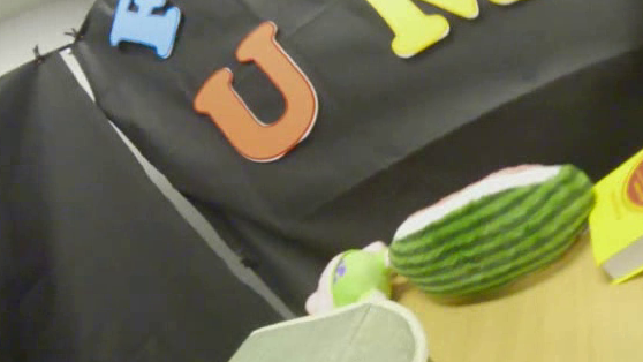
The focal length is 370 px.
**Question:** Estimate how far from the lens the watermelon-slice plush @ [491, 229] is.
Options: 39.0 cm | 63.1 cm | 165.0 cm | 102.0 cm
**Answer:** 39.0 cm

**Question:** The point at [435, 289] farther than the point at [537, 337] by?
Options: 165.3 cm | 75.5 cm | 15.7 cm | 34.4 cm
**Answer:** 15.7 cm

**Question:** Judging by depth only, is the small green plush toy @ [353, 278] nearer to the viewer than the point at [478, 273]?
Options: No | Yes
**Answer:** No

**Question:** What's the length of the vector from the watermelon-slice plush @ [491, 229] to the small green plush toy @ [353, 278]?
Options: 37.4 cm | 16.2 cm | 56.7 cm | 24.6 cm
**Answer:** 24.6 cm

**Question:** Does the camera see the point at [179, 150] from a shorter distance than the point at [348, 31]?
Options: No | Yes
**Answer:** No

